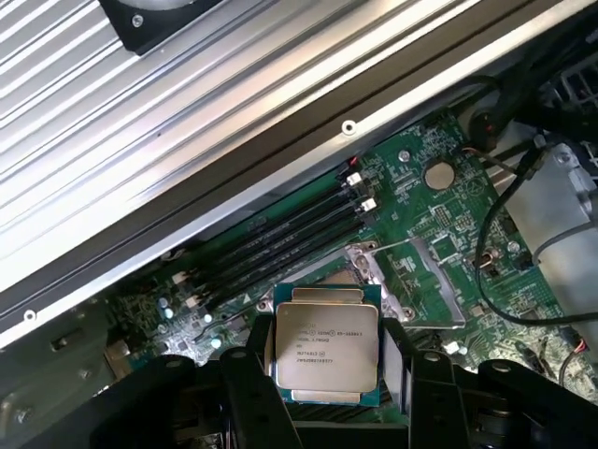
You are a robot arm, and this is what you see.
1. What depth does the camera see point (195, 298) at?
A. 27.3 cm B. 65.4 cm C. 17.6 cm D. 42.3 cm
A
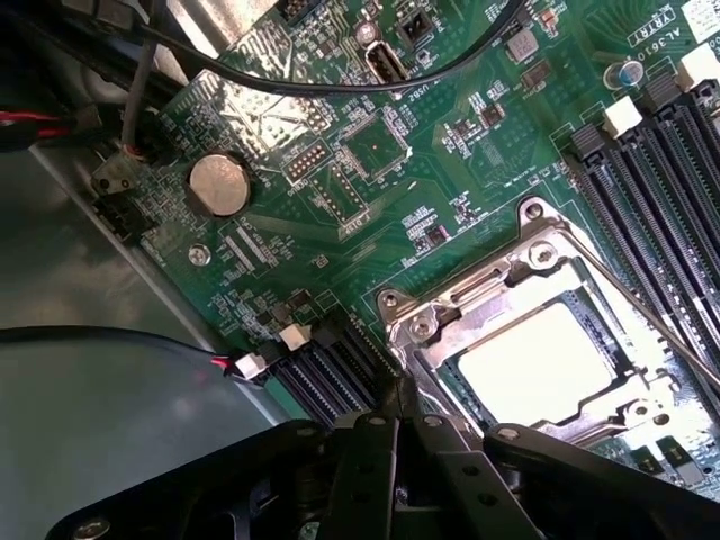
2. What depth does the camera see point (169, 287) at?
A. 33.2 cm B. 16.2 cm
B
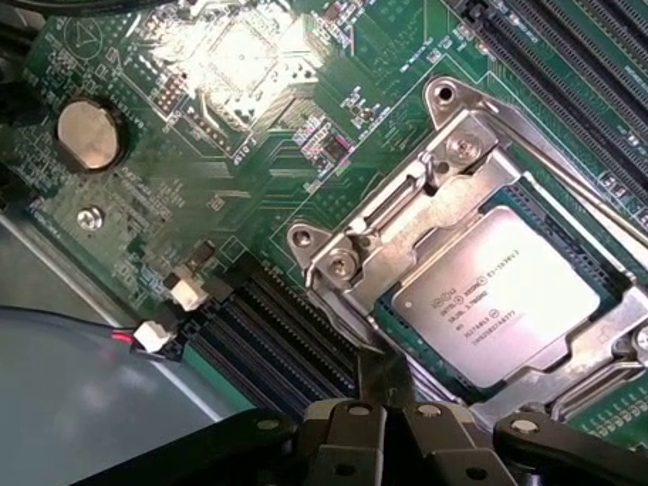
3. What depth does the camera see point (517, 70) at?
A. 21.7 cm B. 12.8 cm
B
